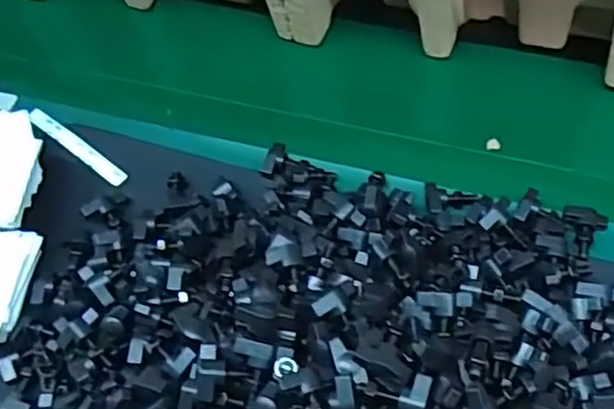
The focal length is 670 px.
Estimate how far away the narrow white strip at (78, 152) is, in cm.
44.2
